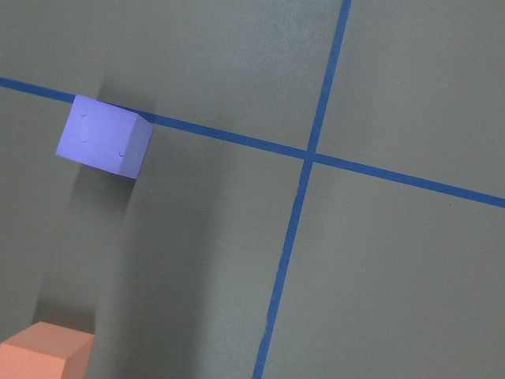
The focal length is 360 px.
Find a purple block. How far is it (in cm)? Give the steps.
Pixel: (106, 137)
Edge pixels: (96, 167), (115, 106)
Size in pixels = sqrt((115 - 96)^2 + (167 - 106)^2) = 64 px
Physical size: about 5.9 cm
Distance from the camera = focal length * physical size / size in pixels = 360 * 5.9 / 64 = 33.2 cm
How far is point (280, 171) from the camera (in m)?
0.400
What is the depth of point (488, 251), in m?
0.401
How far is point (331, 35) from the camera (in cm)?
41.0
